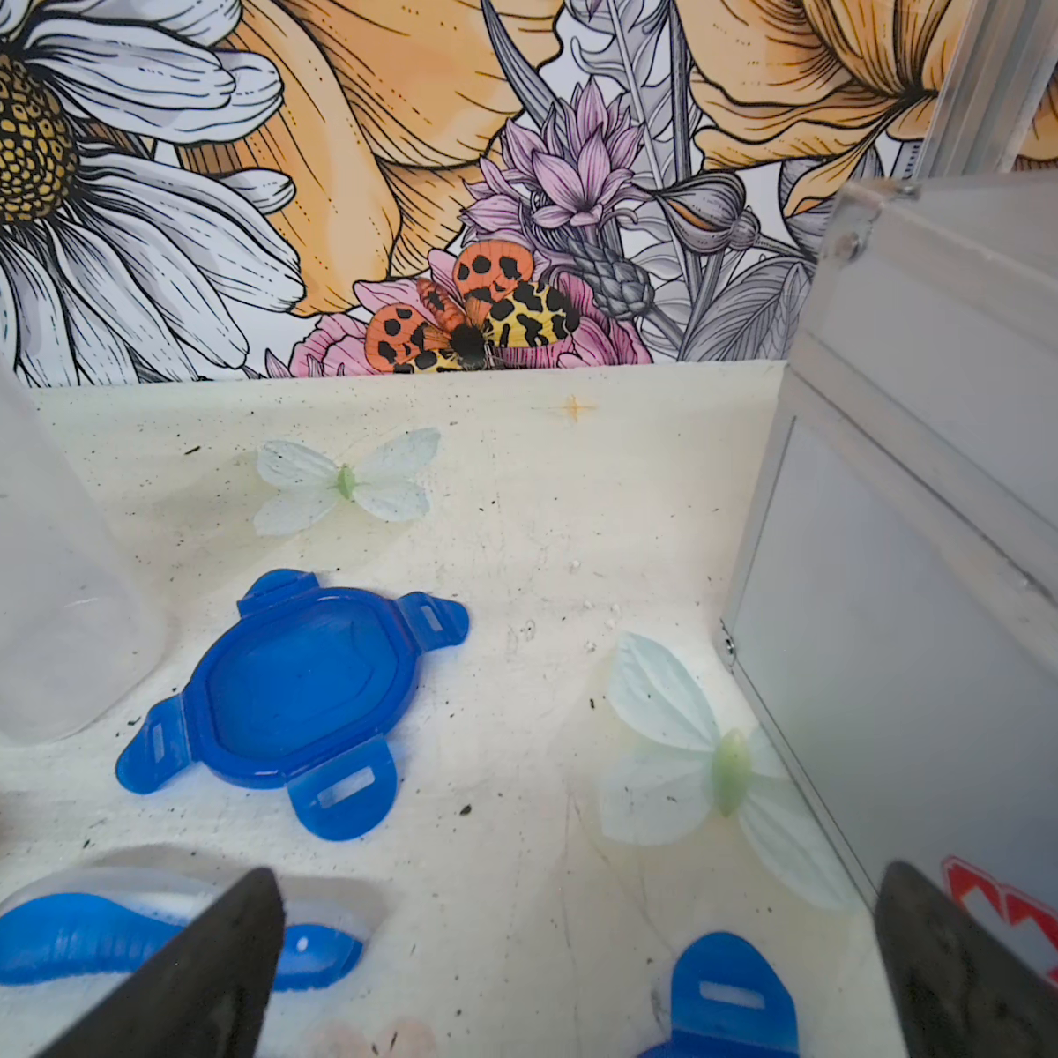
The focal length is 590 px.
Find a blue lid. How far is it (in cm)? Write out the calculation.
Pixel: (288, 707)
Opposite edges: (270, 787), (319, 584)
Size in the image = sqrt((319 - 270)**2 + (787 - 584)**2) = 209 px
True size ~ 8.6 cm
Depth = focal length * true size / size in the image = 590 * 8.6 / 209 = 24.3 cm
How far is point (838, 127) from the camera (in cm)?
36.7
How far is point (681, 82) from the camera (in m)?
0.345
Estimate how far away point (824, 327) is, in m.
0.148
